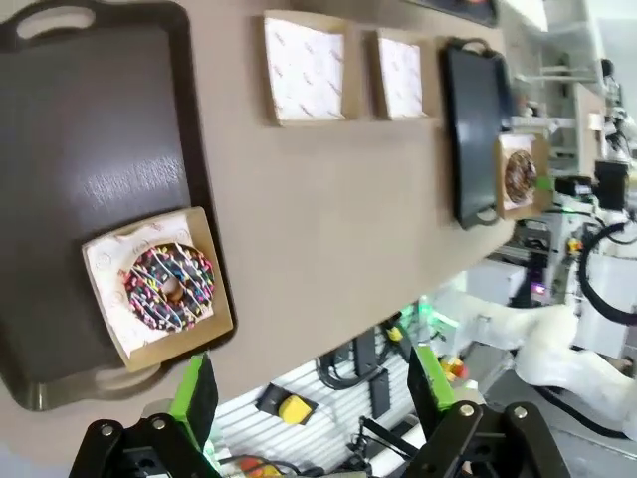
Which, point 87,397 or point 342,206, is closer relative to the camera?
point 87,397

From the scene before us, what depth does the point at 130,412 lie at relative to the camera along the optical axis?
0.367 m

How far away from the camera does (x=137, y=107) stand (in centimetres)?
32.0

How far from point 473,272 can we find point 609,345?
1.107 meters

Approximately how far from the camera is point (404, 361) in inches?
37.04

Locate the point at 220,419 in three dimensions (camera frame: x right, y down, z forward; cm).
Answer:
(-18.5, 33.4, 61.1)

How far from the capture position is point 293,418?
682 millimetres

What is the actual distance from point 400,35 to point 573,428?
386.8 cm

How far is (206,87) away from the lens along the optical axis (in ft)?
1.190

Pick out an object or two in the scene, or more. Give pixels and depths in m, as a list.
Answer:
- sprinkled donut (167, 287): 0.336 m

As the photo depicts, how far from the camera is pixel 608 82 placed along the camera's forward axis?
226.2 centimetres

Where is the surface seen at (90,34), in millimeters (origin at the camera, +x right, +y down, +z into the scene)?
(-231, -212, 268)

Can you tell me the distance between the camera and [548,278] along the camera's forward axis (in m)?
2.162

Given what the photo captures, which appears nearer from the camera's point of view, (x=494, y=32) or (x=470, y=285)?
(x=494, y=32)

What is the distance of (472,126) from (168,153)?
0.612 meters

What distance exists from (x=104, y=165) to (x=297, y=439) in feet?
2.288

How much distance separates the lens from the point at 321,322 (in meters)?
0.529

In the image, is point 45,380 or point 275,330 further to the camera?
point 275,330
